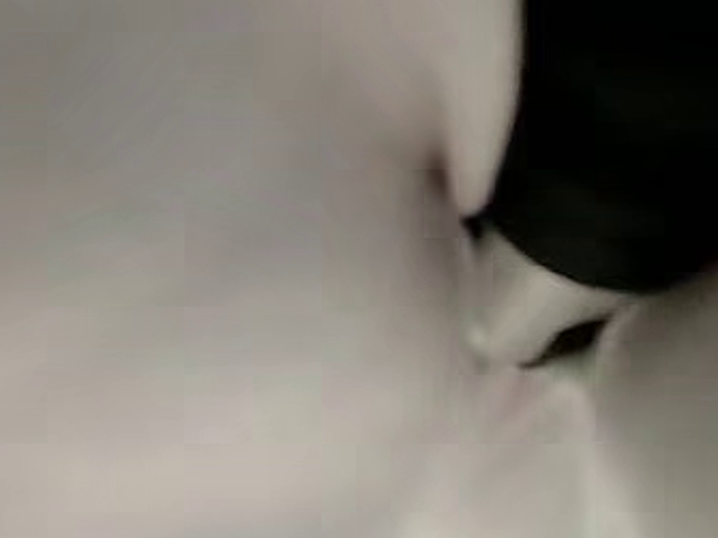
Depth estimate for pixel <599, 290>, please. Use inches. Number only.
2.9

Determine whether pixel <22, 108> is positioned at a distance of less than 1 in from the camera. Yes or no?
No

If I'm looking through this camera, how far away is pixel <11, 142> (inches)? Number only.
2.5

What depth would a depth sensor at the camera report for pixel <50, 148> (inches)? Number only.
2.6

